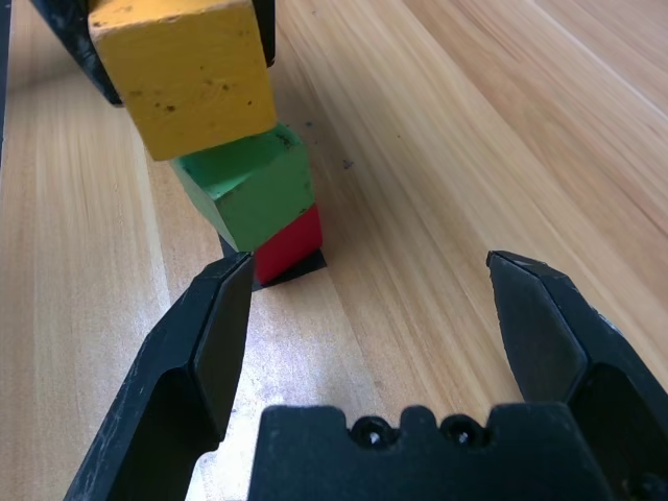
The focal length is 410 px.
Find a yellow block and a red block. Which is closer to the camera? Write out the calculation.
Yellow block: at (184, 60), depth ≈ 11.0 cm
Red block: at (300, 239), depth ≈ 19.5 cm
Comparison: 11.0 < 19.5
Answer: yellow block
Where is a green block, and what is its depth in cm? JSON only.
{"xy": [248, 183], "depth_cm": 14.3}
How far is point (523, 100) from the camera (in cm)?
26.1
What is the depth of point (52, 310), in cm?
20.2
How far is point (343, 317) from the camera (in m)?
0.192
